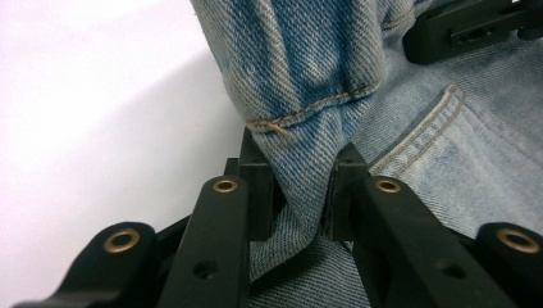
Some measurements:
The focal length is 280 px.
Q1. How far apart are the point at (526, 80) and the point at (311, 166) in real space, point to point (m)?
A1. 0.154 metres.

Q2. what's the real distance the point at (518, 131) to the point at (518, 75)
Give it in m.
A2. 0.036 metres.

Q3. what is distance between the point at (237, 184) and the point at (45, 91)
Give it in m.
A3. 0.128 metres.

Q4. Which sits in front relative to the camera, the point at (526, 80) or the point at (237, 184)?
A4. The point at (237, 184).

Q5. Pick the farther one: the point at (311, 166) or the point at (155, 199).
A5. The point at (155, 199).

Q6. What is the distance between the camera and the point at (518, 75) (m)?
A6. 0.153 metres.

